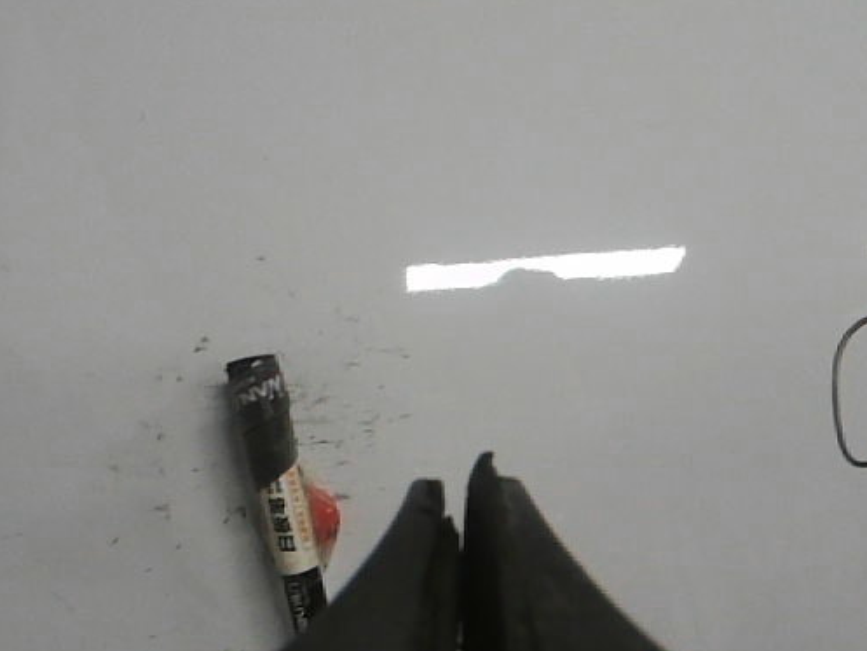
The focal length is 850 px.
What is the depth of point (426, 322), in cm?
34.9
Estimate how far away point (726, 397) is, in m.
0.368
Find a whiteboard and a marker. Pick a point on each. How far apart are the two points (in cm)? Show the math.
Whiteboard: at (184, 170), depth: about 33.4 cm
Marker: at (257, 391), depth: about 31.2 cm
Gap across the image: about 9.2 cm
Depth gap = 33.4 - 31.2 = 2.2 cm
Distance = sqrt(gap across the image^2 + depth gap^2) = sqrt(9.2^2 + 2.2^2) = 9.5 cm
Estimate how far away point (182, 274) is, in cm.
33.5
